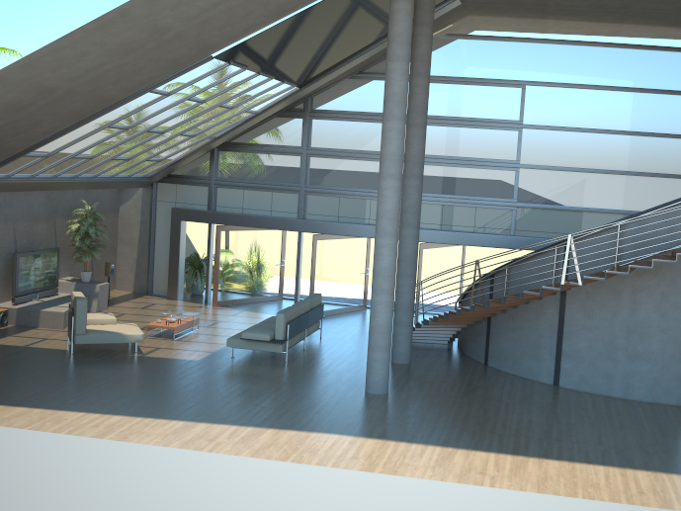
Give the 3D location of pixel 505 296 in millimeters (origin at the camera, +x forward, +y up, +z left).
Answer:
(14552, -681, -2764)

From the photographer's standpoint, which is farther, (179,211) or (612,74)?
(179,211)

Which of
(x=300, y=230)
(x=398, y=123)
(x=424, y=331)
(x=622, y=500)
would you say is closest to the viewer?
(x=622, y=500)

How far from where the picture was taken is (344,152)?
20391mm

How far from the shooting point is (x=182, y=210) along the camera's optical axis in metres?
21.8

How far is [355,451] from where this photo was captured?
37.2 ft

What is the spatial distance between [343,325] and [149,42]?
360 inches

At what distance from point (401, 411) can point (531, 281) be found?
3917 mm

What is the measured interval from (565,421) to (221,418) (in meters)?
5.10

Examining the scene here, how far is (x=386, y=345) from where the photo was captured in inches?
555

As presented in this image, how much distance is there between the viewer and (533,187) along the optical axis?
19.6 m

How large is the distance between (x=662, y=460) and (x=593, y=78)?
1030 centimetres

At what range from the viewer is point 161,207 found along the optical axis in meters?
22.4

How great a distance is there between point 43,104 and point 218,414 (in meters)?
5.25

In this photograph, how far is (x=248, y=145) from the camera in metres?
21.3

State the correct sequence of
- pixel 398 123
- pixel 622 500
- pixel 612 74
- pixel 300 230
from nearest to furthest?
pixel 622 500 → pixel 398 123 → pixel 612 74 → pixel 300 230

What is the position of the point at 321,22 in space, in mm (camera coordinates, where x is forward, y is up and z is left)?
(14890, 3971, 318)

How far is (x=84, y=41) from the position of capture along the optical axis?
11459 millimetres

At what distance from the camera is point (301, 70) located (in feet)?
58.0

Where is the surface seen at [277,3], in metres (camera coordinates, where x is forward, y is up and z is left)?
(13.13, 3.77, 0.94)

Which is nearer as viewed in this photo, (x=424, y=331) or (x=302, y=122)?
(x=424, y=331)

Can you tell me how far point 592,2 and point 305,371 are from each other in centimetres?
900

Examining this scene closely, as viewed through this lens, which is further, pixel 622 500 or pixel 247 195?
pixel 247 195
